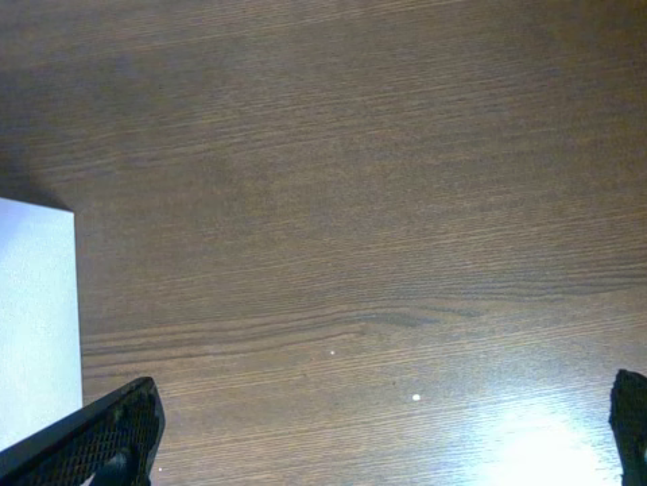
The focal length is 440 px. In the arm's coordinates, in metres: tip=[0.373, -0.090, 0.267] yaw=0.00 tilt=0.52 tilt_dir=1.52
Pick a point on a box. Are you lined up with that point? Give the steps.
Box: at (28, 285)
Where the gripper would land: (361, 312)
Gap right in the image ≈ -0.238 m
Gap up in the image ≈ 0.021 m
Image right, in the arm's axes = (cos(yaw), sin(yaw)) = (cos(0.00), sin(0.00)) = (1.000, 0.000)
Image up, in the arm's axes = (-sin(yaw), cos(yaw)) = (0.000, 1.000)
Move = gap right × image right + gap up × image up = -0.238 × (1.000, 0.000) + 0.021 × (0.000, 1.000) = (-0.238, 0.021) m
Goal = tip + move = (0.373, -0.090) + (-0.238, 0.021) = (0.135, -0.069) m
Length of the move = √((-0.238)² + 0.021²) = 0.239 m
Lined up (within 0.02 m)? 0.239 ≥ 0.02, so no
